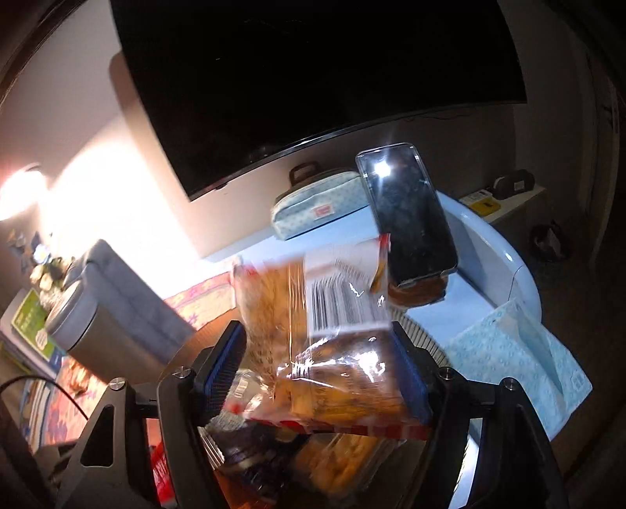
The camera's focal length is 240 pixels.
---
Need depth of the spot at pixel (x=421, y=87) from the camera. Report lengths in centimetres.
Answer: The spot at pixel (x=421, y=87) is at a depth of 33.4 centimeters.
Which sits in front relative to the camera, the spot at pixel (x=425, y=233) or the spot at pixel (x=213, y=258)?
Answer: Of the spot at pixel (x=425, y=233) and the spot at pixel (x=213, y=258), the camera is closer to the spot at pixel (x=425, y=233).
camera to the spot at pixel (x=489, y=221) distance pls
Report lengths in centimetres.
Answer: From the lens, the spot at pixel (x=489, y=221) is about 52.2 centimeters away.
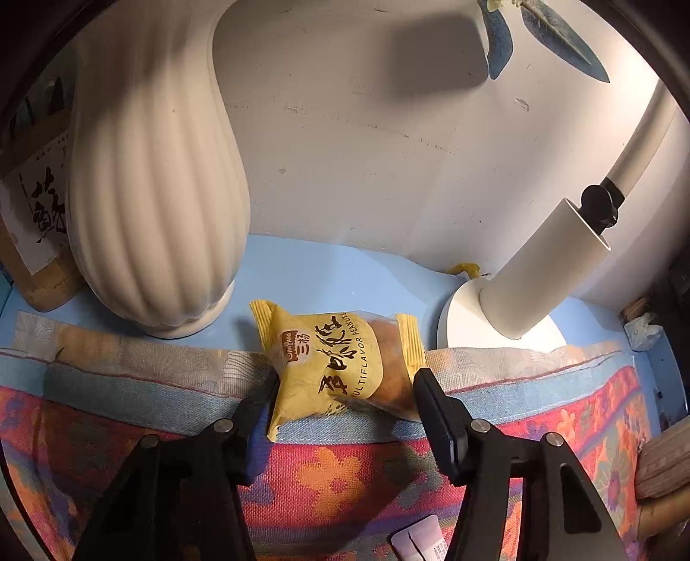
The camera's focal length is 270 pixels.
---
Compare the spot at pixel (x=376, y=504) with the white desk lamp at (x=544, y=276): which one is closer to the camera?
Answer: Checking the spot at pixel (x=376, y=504) against the white desk lamp at (x=544, y=276), the one with less depth is the spot at pixel (x=376, y=504).
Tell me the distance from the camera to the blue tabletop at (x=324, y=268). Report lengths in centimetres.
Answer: The distance between the camera and the blue tabletop at (x=324, y=268) comes out to 17.3 centimeters.
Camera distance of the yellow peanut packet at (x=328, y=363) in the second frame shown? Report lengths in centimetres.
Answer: Seen from the camera, the yellow peanut packet at (x=328, y=363) in the second frame shown lies at a depth of 9.5 centimeters.
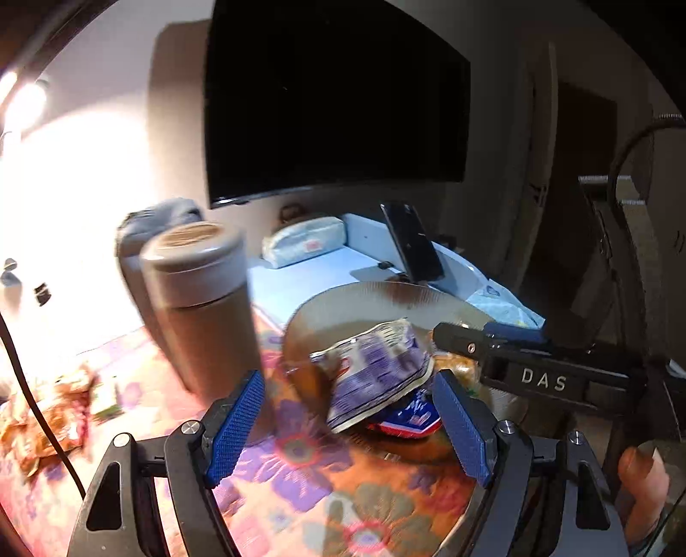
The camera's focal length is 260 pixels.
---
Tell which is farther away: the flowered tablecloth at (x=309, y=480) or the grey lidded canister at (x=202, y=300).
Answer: In terms of distance to the camera, between the flowered tablecloth at (x=309, y=480) and the grey lidded canister at (x=202, y=300) the larger belongs to the flowered tablecloth.
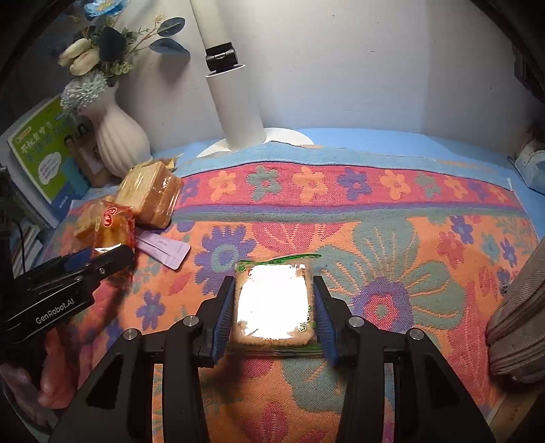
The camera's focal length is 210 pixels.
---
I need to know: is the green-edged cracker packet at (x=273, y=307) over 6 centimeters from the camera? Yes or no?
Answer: yes
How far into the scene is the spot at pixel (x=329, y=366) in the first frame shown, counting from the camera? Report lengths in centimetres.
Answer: The depth of the spot at pixel (x=329, y=366) in the first frame shown is 9.8 centimeters.
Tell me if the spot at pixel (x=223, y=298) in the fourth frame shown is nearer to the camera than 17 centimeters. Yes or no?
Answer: yes
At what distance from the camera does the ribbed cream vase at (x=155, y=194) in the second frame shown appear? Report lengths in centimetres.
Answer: The range from the camera to the ribbed cream vase at (x=155, y=194) in the second frame shown is 4.7 centimeters.
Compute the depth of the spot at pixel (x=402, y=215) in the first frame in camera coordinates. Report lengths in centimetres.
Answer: The picture puts the spot at pixel (x=402, y=215) in the first frame at a depth of 23.9 centimeters.
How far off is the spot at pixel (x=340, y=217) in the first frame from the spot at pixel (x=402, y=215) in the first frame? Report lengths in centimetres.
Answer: The straight-line distance between the spot at pixel (x=402, y=215) in the first frame and the spot at pixel (x=340, y=217) in the first frame is 23.1 centimeters.
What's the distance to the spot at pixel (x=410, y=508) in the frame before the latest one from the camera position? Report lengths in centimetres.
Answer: Looking through the camera, the spot at pixel (x=410, y=508) in the frame before the latest one is about 17.7 centimeters away.
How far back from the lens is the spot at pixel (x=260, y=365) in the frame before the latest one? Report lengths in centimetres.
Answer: The camera depth at the spot at pixel (x=260, y=365) in the frame before the latest one is 20.0 centimeters.
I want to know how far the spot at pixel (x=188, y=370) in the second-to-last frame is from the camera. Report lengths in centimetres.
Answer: Measured from the camera, the spot at pixel (x=188, y=370) in the second-to-last frame is 15.0 centimeters away.
